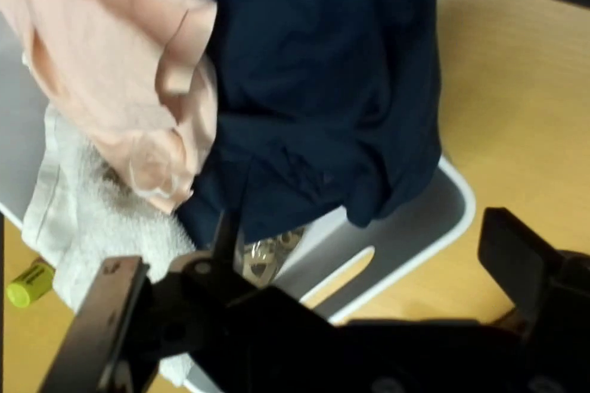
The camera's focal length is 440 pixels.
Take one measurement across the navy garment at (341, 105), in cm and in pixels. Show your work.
Real size ≈ 14.2 cm
Opposite edges: (219, 105), (437, 105)
Size in the image = 437 - 219 = 218 px
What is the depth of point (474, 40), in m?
0.378
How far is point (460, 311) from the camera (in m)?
0.468
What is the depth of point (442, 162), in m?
0.260
